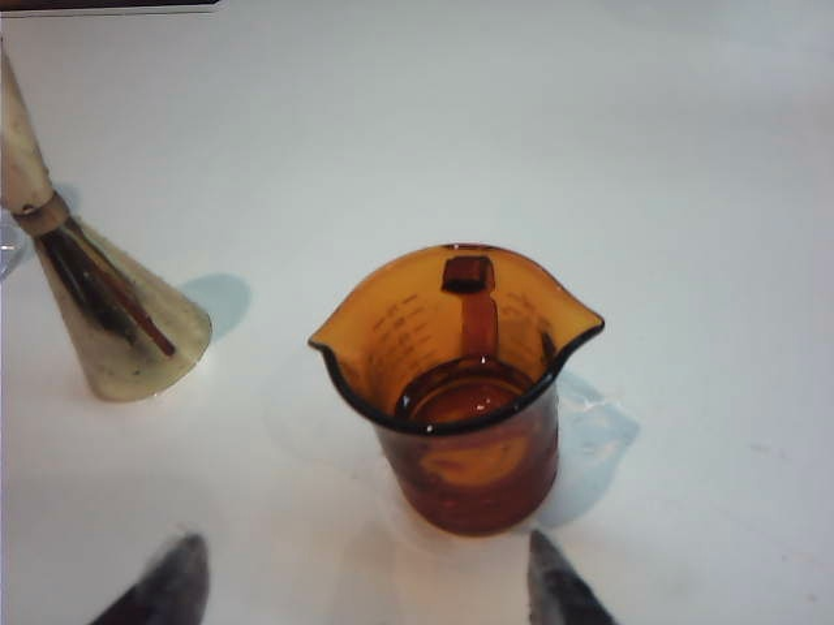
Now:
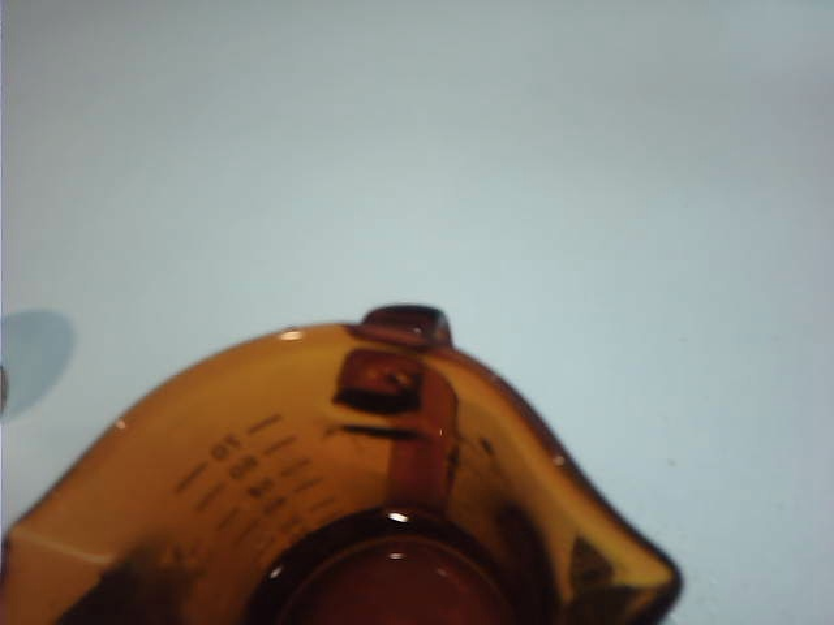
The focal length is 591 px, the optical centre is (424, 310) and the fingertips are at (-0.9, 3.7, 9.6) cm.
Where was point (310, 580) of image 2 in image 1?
[422, 403]
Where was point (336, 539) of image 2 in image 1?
[435, 380]
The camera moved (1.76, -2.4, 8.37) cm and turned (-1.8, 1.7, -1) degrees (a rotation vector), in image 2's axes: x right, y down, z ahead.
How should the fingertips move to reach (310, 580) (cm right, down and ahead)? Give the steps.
Match in image 1: (422, 403)
Lens distortion: small
Without the rotation = (422, 403) rotated by (1.8, -1.7, 1) degrees = (403, 384)
Parallax in y = 384 − 580 = -196 px
Pixels from centre = 384 − 310 = 74 px
Depth = (focal length × move down − pixels from centre × move ahead) / parallax = (591 × (-2.4) − 74 × 8.37) / (-196) = (-1418.4 − 619.38) / (-196) = -2037.78 / (-196) = 10.4 cm
Right of the camera = (x − centre x) × depth / focal length = (310 − 424) × 10.4 / 591 = -2.0 cm
Down from the camera = (y − centre y) × depth / focal length = (580 − 310) × 10.4 / 591 = 4.8 cm
From the fingertips = (right, down, depth) − fingertips = (-2.0, 4.8, 10.4) − (-0.9, 3.7, 9.6) = (-1.1, 1.1, 0.8) cm
If I closed now, would that point be between the fingertips? maybe
